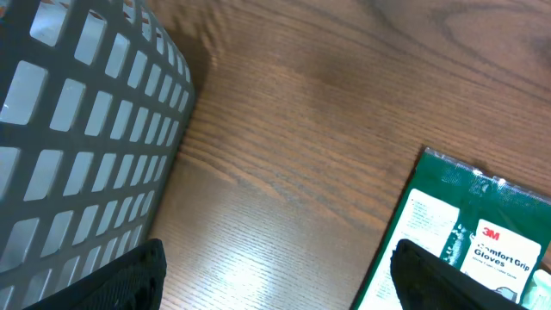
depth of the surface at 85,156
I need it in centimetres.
Roughly 16.1 cm from the viewpoint.
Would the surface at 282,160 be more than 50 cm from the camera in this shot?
No
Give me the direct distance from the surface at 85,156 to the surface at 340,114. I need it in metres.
Roughly 0.241 m.
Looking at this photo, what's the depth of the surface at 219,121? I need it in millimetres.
Roughly 325 mm.
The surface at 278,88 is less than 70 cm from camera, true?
Yes
